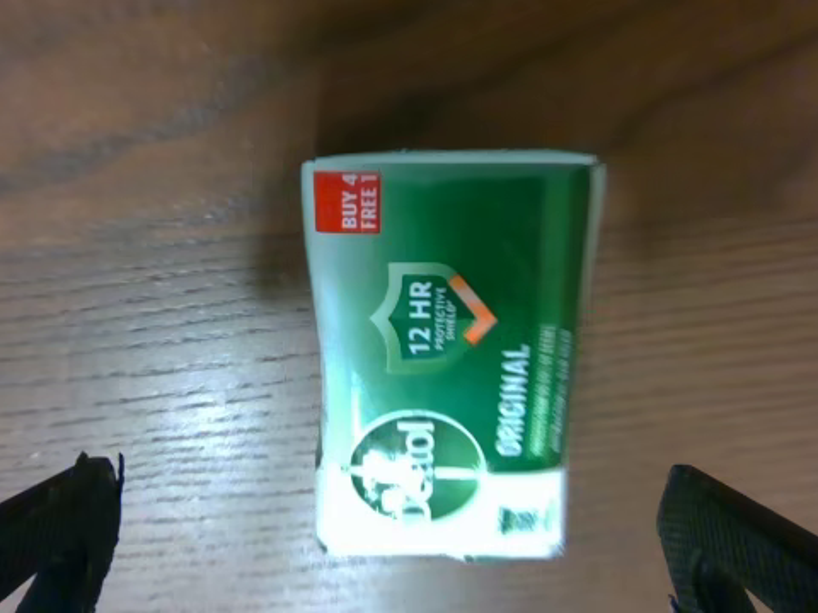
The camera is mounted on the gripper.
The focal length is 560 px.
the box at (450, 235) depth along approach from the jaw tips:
25 mm
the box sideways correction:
12 mm to the right
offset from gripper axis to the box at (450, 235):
12 mm to the right, 41 mm up
